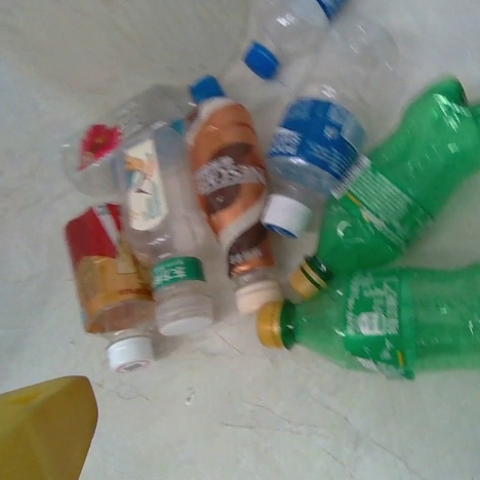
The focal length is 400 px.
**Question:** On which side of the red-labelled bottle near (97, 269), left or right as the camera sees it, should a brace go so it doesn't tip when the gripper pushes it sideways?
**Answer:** Left.

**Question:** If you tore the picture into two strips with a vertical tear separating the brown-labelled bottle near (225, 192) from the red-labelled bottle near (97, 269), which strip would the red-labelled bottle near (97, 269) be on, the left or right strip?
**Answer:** Left.

